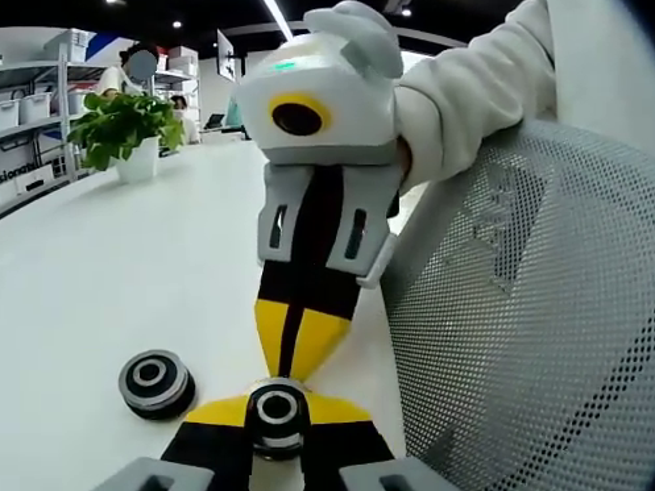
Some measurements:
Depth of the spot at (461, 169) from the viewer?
Looks like 22.3 centimeters.
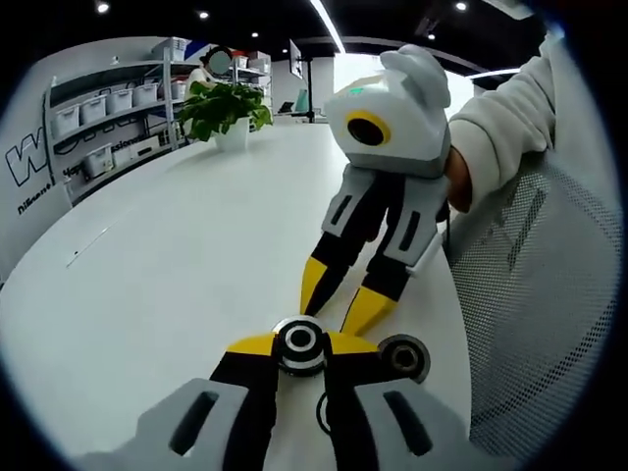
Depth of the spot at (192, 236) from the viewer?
Looks like 25.2 centimeters.
